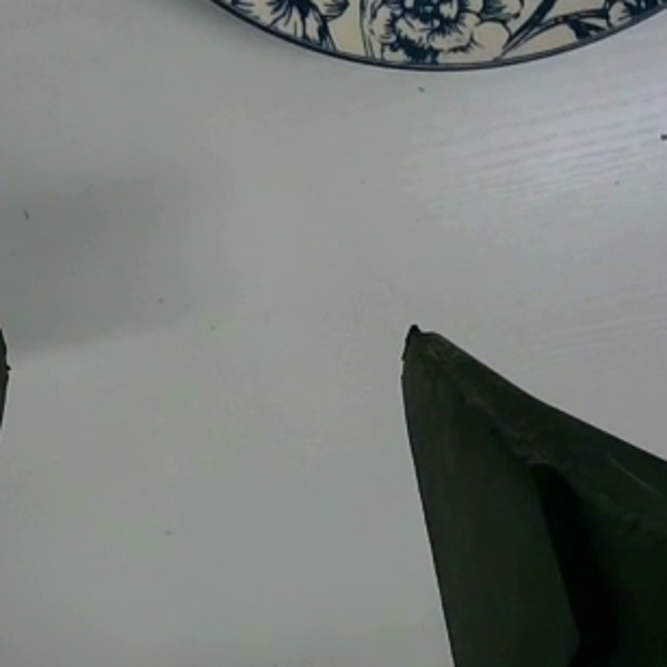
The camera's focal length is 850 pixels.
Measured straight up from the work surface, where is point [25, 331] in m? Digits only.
0.000
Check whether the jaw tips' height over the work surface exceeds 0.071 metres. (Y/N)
Y
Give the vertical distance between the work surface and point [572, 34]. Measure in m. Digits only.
0.024
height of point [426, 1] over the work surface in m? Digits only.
0.016
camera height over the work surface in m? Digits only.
0.231
